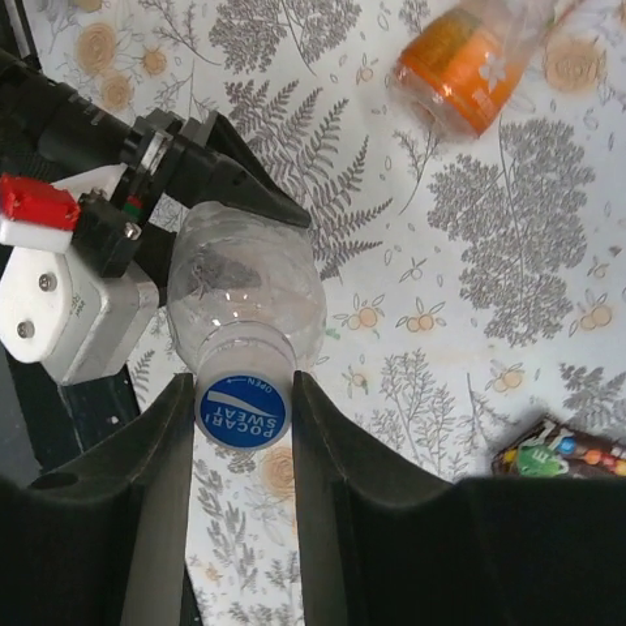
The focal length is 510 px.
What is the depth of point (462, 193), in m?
0.31
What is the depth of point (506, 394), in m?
0.31
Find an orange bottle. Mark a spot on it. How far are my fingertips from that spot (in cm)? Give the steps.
Where the fingertips would meet: at (246, 384), depth ≈ 14.9 cm
Orange bottle: at (461, 71), depth ≈ 24.6 cm
Ahead = object depth - fingertip depth = 24.6 - 14.9 = 9.7 cm
Right of the fingertips ≈ 10.3 cm
Down from the fingertips ≈ -13.9 cm
Total distance = √(ahead² + right² + down²) = √(9.7² + 10.3² + (-13.9)²) = 19.8 cm
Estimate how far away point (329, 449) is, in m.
0.09
